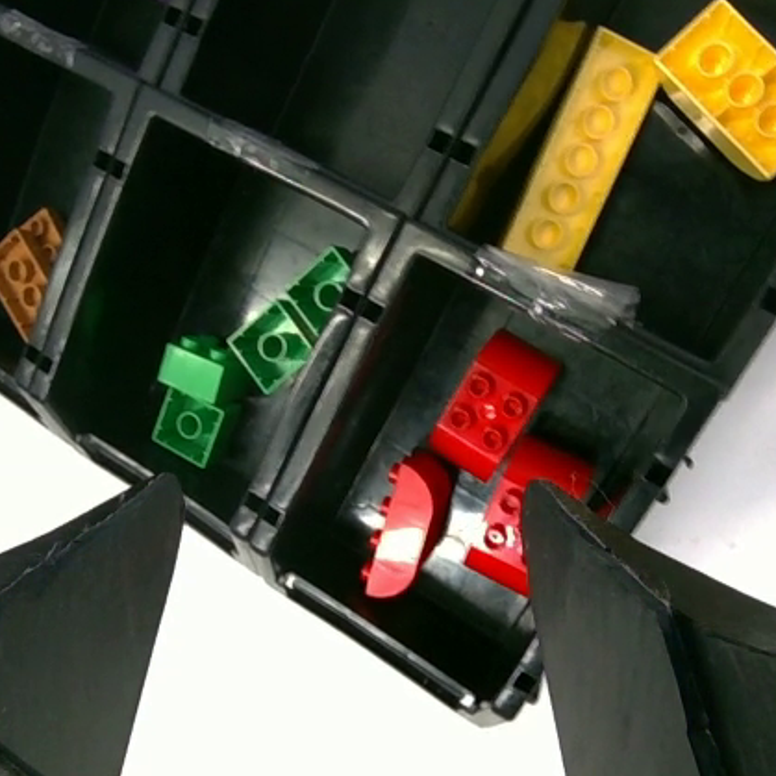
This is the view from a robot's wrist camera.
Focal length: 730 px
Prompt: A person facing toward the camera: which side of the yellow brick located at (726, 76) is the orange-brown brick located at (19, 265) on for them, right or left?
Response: Right

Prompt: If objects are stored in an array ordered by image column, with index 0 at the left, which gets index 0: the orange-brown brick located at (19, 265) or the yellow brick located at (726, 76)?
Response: The orange-brown brick

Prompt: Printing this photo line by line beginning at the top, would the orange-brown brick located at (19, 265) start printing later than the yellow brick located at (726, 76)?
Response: Yes

